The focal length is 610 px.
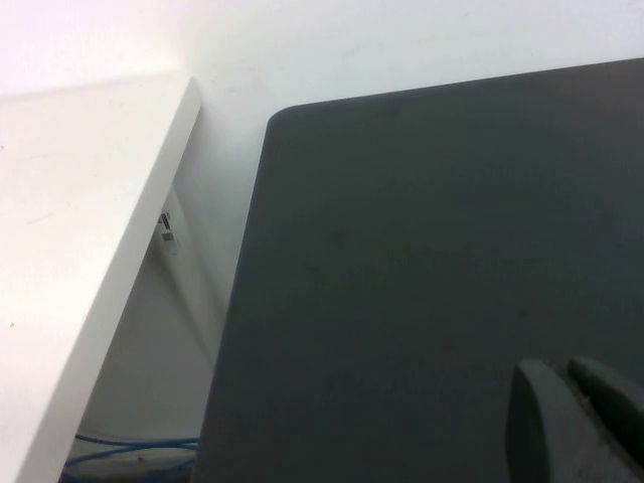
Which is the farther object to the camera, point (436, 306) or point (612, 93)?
point (612, 93)

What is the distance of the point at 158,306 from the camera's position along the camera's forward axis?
761 millimetres

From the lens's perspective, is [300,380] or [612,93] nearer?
[300,380]

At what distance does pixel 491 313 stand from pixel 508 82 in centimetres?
33.4

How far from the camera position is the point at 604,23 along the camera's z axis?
1.977 feet

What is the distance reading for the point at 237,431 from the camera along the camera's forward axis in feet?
1.141

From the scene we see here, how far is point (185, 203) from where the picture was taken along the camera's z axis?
2.375 ft

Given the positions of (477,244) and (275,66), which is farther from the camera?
(275,66)

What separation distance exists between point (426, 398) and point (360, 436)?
0.043 metres

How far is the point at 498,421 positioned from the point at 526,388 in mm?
241

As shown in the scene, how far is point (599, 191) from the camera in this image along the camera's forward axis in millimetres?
470

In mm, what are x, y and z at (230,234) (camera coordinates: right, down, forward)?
(-116, -16, 756)

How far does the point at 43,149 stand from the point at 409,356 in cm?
42.1

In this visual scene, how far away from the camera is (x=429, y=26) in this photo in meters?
0.605

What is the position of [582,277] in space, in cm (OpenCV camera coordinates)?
(16.8, 1.9, 40.1)

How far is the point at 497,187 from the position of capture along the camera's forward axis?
1.615ft

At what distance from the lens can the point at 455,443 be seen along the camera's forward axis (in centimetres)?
32.1

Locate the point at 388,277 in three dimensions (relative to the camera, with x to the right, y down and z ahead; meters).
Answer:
(0.045, 0.021, 0.426)

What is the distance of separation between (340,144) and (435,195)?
0.414 feet

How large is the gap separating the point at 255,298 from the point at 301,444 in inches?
4.89

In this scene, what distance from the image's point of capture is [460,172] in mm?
516
